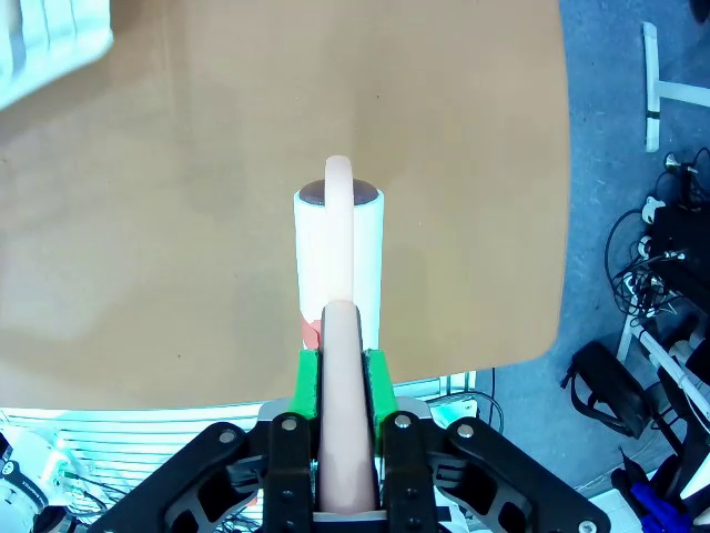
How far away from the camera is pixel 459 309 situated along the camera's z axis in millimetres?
423

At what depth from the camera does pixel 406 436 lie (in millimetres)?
99

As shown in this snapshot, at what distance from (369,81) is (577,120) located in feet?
3.938

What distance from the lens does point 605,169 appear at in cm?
126.4

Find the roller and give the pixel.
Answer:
(312, 250)

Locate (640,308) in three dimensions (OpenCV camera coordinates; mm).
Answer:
(1303, 154, 1515)

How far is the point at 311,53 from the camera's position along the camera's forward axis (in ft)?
1.021

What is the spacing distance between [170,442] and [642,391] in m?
1.766

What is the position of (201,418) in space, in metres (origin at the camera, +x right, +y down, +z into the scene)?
(-0.259, 0.240, 0.611)

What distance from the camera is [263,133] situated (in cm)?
34.0

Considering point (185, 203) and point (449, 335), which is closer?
point (185, 203)

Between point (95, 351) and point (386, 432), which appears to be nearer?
point (386, 432)

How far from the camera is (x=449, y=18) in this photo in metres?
0.300

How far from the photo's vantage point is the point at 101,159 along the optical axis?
33.8 centimetres

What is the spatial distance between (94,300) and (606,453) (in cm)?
277.2

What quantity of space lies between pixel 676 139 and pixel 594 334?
0.947m

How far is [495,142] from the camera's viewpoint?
1.147ft

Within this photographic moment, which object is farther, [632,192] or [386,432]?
[632,192]
